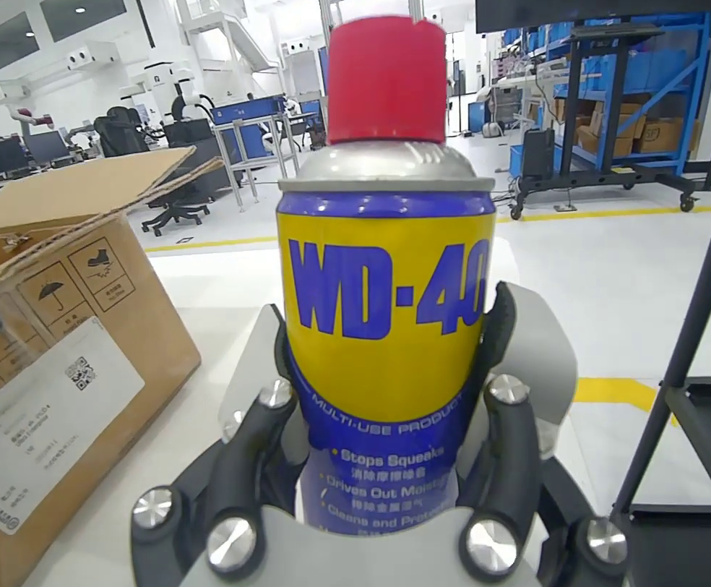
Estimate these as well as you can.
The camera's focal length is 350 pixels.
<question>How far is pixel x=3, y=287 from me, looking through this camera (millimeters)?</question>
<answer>200 mm</answer>
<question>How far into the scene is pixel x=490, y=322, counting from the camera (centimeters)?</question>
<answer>10.0 cm</answer>
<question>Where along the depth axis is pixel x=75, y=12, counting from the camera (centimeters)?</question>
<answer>512.2 cm</answer>
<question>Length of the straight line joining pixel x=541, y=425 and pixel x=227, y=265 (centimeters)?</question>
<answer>55.2 cm</answer>
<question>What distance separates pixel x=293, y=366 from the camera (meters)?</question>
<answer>0.102 m</answer>
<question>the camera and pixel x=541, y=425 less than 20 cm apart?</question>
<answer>Yes</answer>
